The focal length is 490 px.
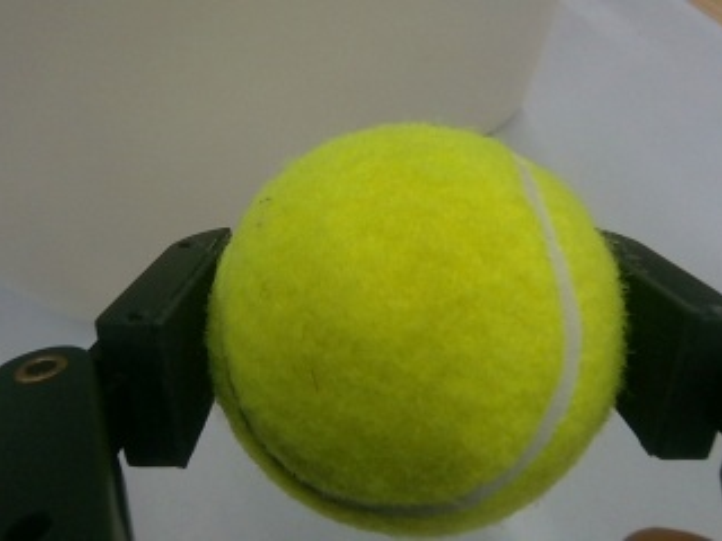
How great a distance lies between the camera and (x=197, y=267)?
3.46 inches

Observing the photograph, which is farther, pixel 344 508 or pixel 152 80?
pixel 152 80

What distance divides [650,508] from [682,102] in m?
0.200

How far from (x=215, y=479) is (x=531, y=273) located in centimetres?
16.1

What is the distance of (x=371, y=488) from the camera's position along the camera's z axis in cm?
6.7

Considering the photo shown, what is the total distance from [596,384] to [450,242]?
3.0 centimetres

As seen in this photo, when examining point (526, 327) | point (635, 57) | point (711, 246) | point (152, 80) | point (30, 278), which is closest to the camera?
point (526, 327)

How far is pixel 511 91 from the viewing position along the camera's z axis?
0.710 feet

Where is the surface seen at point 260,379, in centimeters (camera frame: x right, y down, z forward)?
(-1.5, 1.6, 7.2)

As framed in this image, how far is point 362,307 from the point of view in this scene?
67mm

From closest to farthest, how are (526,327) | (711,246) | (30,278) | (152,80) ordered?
(526,327) → (152,80) → (30,278) → (711,246)

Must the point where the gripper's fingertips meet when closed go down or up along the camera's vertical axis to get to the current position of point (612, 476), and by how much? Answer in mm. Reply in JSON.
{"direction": "down", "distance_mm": 67}

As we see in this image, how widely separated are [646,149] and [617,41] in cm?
8.0

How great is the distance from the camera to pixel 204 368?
0.086m

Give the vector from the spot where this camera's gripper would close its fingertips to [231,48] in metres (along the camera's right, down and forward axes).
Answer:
(-0.043, -0.064, 0.014)

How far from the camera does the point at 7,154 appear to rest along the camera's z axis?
11.9cm

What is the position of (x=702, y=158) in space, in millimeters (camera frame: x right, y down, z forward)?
(165, -54, 234)

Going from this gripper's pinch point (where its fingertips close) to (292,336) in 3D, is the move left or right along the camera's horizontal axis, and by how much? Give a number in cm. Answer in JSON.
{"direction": "left", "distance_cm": 1.9}

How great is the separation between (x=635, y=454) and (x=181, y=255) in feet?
0.563

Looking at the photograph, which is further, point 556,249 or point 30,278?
point 30,278

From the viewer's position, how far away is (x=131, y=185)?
5.76 inches

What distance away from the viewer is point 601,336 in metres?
0.072

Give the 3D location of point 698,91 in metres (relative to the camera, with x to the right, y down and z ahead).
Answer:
(0.177, -0.094, 0.254)

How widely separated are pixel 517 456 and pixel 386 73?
0.442 ft

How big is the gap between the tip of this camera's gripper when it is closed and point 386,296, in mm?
46

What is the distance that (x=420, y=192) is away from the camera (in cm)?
7.0

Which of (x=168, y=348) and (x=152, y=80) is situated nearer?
(x=168, y=348)
